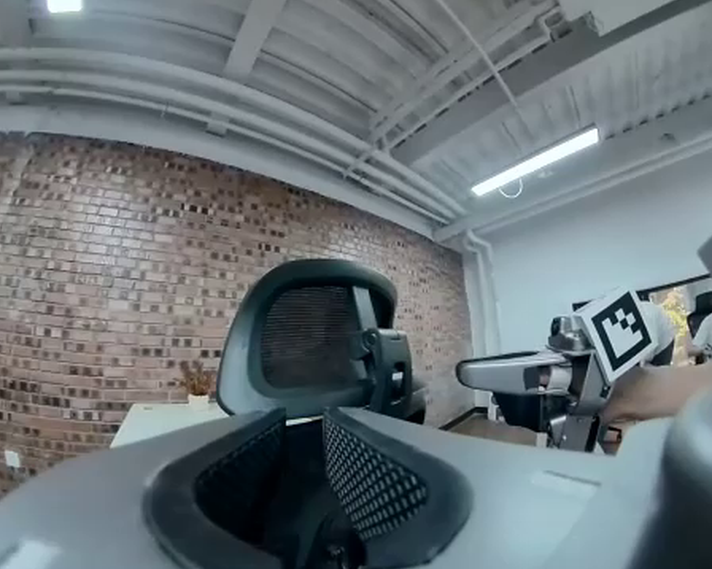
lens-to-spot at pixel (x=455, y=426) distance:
2.61 metres.
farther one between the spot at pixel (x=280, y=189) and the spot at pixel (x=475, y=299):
The spot at pixel (x=475, y=299).
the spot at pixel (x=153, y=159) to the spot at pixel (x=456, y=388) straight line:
3.83 metres.
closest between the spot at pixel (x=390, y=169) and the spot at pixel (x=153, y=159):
The spot at pixel (x=153, y=159).
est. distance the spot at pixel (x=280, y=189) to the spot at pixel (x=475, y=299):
3.02 metres.
